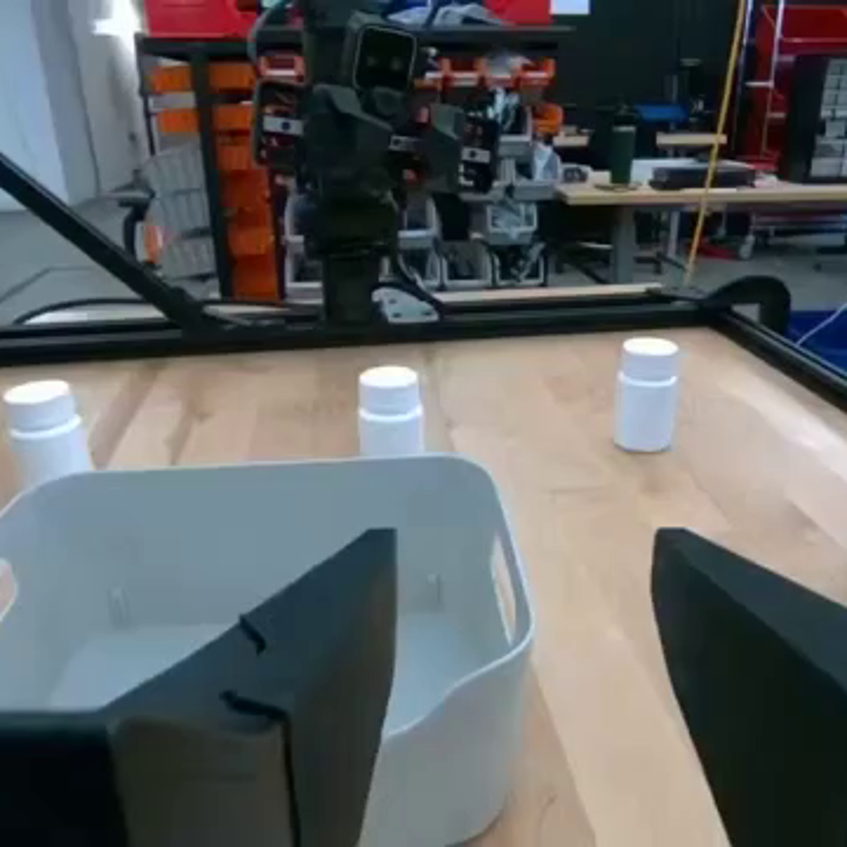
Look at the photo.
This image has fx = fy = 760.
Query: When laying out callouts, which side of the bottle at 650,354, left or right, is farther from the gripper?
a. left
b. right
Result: b.
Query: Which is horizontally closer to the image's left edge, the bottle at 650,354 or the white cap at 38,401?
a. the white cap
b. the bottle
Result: a.
